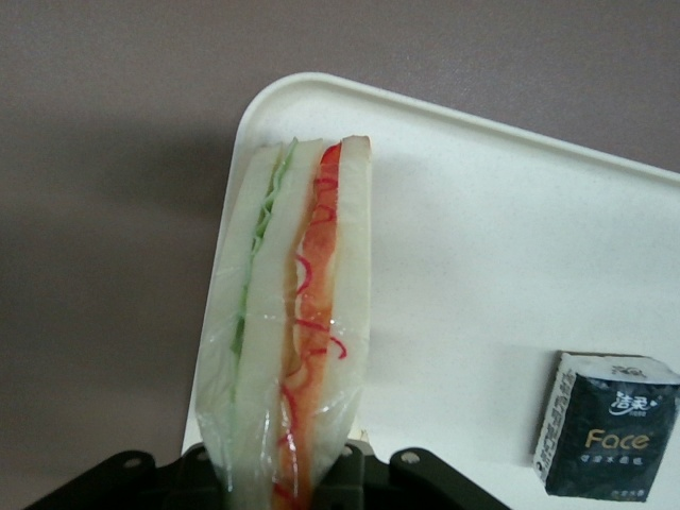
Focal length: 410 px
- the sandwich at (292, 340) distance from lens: 4 in
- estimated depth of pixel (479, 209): 8 in
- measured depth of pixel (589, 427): 8 in
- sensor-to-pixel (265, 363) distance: 4 in
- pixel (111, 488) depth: 4 in
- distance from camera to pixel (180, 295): 8 in
